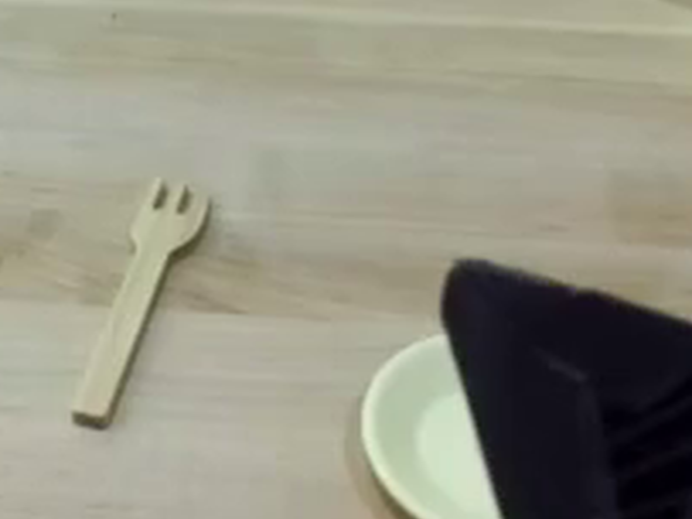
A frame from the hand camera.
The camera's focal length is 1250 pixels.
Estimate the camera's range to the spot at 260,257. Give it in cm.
about 42.2 cm
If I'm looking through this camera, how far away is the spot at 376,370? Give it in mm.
about 391 mm
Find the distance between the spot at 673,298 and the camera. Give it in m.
about 0.429 m
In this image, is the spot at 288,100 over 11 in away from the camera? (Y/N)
Y
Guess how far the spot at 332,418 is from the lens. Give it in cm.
about 37.3 cm
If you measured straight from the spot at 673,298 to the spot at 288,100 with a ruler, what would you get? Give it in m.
about 0.161 m
